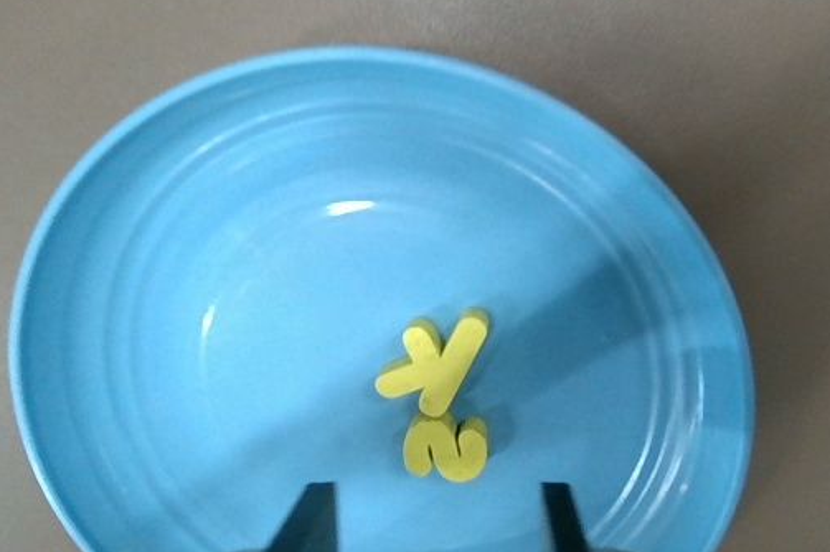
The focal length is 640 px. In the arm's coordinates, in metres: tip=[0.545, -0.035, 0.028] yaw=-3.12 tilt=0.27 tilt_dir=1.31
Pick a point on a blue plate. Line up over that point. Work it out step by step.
Blue plate: at (228, 271)
Where the gripper would land: (447, 460)
Offset right in the image ~ -0.060 m
Offset up in the image ~ 0.056 m
Image right, in the arm's axes = (cos(yaw), sin(yaw)) = (cos(-3.12), sin(-3.12)) = (-1.000, -0.022)
Image up, in the arm's axes = (-sin(yaw), cos(yaw)) = (0.022, -1.000)
Move = offset right * image right + offset up * image up = -0.060 * (-1.000, -0.022) + 0.056 * (0.022, -1.000) = (0.061, -0.055) m
Target = tip + move = (0.545, -0.035) + (0.061, -0.055) = (0.606, -0.090) m
Distance to move = sqrt(0.061**2 + (-0.055)**2) = 0.082 m
Lined up already (within 0.02 m)? 0.082 >= 0.02, so no
